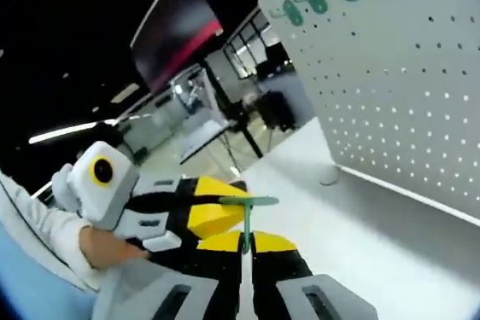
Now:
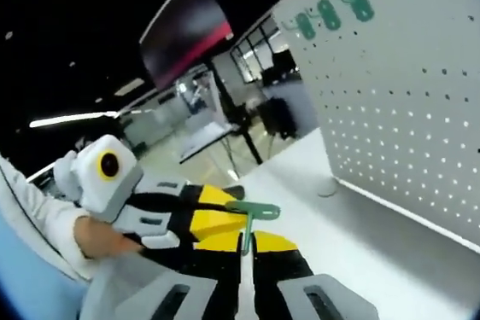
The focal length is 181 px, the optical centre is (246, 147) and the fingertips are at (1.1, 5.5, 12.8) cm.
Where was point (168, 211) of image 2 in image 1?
[166, 210]
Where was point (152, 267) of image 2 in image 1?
[155, 270]
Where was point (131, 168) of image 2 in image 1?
[126, 172]
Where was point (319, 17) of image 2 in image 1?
[305, 2]
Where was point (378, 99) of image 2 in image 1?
[373, 80]
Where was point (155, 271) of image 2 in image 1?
[156, 273]
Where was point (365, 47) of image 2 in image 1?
[354, 28]
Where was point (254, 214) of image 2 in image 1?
[252, 205]
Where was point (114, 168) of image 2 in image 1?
[108, 173]
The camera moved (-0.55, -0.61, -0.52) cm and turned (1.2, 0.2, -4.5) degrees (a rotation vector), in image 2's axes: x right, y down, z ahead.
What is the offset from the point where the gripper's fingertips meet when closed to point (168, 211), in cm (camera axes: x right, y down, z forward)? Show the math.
Match in image 1: (166, 210)
Lens distortion: too large to triangulate
Estimated depth: about 15.9 cm
Right of the camera: about -7.7 cm
Down from the camera: about 6.3 cm
Offset = (right, down, depth) - fingertips = (-7.7, 6.3, 15.9) - (1.1, 5.5, 12.8) = (-8.8, 0.8, 3.1) cm
Between the fingers? no
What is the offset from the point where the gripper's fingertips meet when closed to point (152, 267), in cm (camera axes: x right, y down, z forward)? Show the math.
Match in image 1: (155, 270)
Lens distortion: too large to triangulate
Estimated depth: about 22.7 cm
Right of the camera: about -16.1 cm
Down from the camera: about 20.6 cm
Offset = (right, down, depth) - fingertips = (-16.1, 20.6, 22.7) - (1.1, 5.5, 12.8) = (-17.2, 15.1, 9.9) cm
Between the fingers? no
